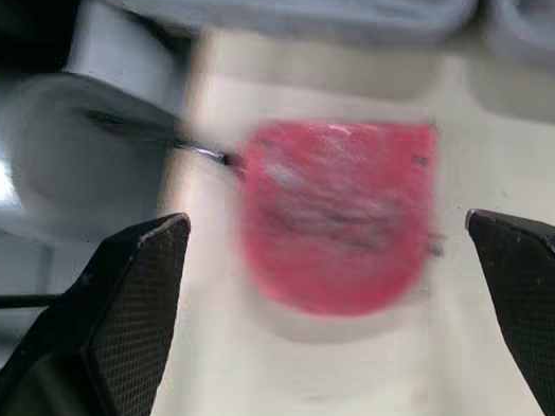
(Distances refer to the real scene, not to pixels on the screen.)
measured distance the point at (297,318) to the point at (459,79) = 9.0 cm
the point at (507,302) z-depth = 8.2 cm
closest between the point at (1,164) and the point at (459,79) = The point at (459,79)
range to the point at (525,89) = 12.7 cm
